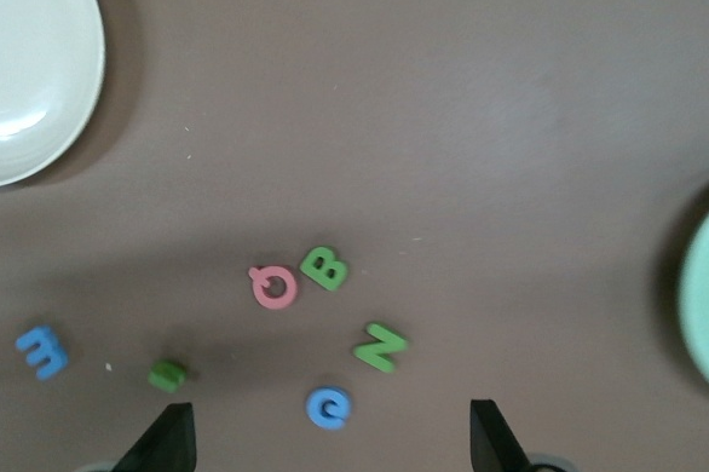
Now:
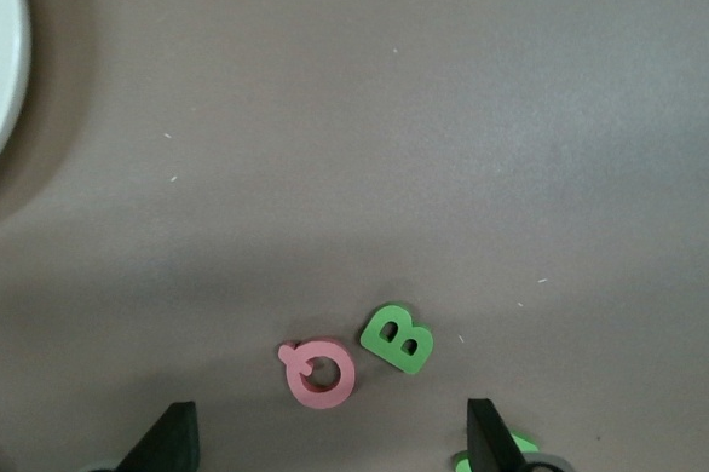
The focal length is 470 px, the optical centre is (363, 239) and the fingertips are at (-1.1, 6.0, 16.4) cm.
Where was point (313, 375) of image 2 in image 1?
[270, 287]
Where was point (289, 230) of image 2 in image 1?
[261, 196]
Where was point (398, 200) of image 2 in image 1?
[331, 181]
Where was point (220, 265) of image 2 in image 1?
[215, 215]
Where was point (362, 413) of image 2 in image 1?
[299, 314]
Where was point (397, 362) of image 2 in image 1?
[322, 282]
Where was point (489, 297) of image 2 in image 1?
[383, 246]
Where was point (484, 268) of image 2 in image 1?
[381, 228]
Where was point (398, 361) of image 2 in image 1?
[323, 282]
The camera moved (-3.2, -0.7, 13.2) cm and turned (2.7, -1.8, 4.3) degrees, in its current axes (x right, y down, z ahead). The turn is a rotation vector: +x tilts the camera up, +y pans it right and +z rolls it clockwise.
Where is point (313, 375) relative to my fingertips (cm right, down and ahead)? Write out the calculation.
Match in image 1: (270, 287)
Lens distortion: small
Without the rotation = (270, 287) rotated by (-2.7, 1.8, -4.3) degrees = (289, 315)
Shift in y = 315 − 375 = -60 px
Pixels from centre = 315 − 239 = 76 px
Depth = (focal length × move down − pixels from centre × move ahead) / shift = (470 × (-0.7) − 76 × 13.2) / (-60) = (-329 − 1003.2) / (-60) = -1332.2 / (-60) = 22.2 cm
Right of the camera = (x − centre x) × depth / focal length = (313 − 363) × 22.2 / 470 = -2.4 cm
Down from the camera = (y − centre y) × depth / focal length = (375 − 239) × 22.2 / 470 = 6.4 cm
From the fingertips = (right, down, depth) − fingertips = (-2.4, 6.4, 22.2) − (-1.1, 6.0, 16.4) = (-1.3, 0.4, 5.8) cm
Is that point where the fingertips would close? no
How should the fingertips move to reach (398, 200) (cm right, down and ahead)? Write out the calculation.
Match in image 1: (331, 181)
Lens distortion: small
Without the rotation = (331, 181) rotated by (-2.7, 1.8, -4.3) degrees = (343, 205)
Shift in x = 343 − 398 = -55 px
Pixels from centre = 343 − 363 = -20 px
Depth = (focal length × move right − pixels from centre × move ahead) / shift = (470 × (-3.2) − (-20) × 13.2) / (-55) = (-1504 − (-264)) / (-55) = -1240 / (-55) = 22.5 cm
Right of the camera = (x − centre x) × depth / focal length = (398 − 363) × 22.5 / 470 = 1.7 cm
Down from the camera = (y − centre y) × depth / focal length = (200 − 239) × 22.5 / 470 = -1.9 cm
From the fingertips = (right, down, depth) − fingertips = (1.7, -1.9, 22.5) − (-1.1, 6.0, 16.4) = (2.8, -7.9, 6.1) cm
Is that point where the fingertips would close? no
